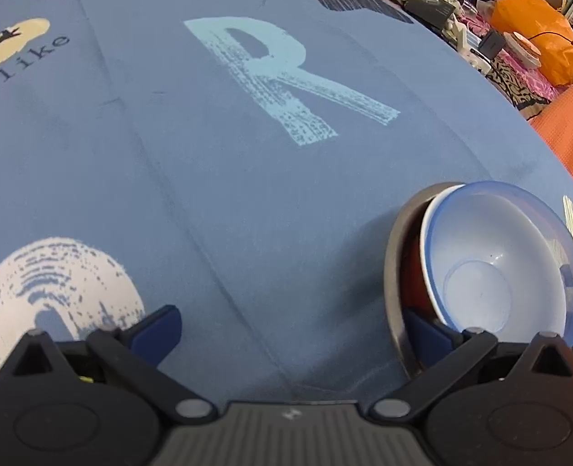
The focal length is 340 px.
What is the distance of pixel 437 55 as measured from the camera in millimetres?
376

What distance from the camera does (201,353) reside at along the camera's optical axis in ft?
0.496

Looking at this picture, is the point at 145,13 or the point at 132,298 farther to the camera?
the point at 145,13

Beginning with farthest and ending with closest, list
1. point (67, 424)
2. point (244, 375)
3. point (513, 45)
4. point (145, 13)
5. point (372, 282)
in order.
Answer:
point (513, 45), point (145, 13), point (372, 282), point (244, 375), point (67, 424)

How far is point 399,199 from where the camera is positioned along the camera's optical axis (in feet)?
0.741

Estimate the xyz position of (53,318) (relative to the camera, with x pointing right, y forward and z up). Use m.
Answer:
(-0.119, 0.139, -0.044)

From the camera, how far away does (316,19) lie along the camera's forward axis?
0.346 metres

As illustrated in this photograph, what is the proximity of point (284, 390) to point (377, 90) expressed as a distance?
0.265 m

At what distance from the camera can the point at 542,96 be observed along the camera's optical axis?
0.681 meters

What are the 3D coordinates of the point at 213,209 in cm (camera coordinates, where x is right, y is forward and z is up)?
(-4.2, 19.0, 1.3)

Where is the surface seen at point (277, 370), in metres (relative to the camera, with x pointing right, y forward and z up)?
(-0.005, 0.155, -0.067)

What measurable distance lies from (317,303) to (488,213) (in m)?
0.107

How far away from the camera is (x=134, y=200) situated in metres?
0.182

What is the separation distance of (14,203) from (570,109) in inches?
39.42

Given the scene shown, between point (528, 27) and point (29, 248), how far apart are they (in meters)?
1.344

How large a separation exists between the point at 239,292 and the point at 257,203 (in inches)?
2.19

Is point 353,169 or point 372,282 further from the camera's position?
point 353,169

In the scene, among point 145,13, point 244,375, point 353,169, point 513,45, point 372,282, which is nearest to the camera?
point 244,375

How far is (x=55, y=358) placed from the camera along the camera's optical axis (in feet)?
0.227

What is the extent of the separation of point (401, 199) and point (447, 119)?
0.139m

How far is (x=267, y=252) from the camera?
0.185 m

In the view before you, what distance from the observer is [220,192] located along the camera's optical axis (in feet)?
0.647

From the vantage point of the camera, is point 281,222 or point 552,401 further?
point 281,222
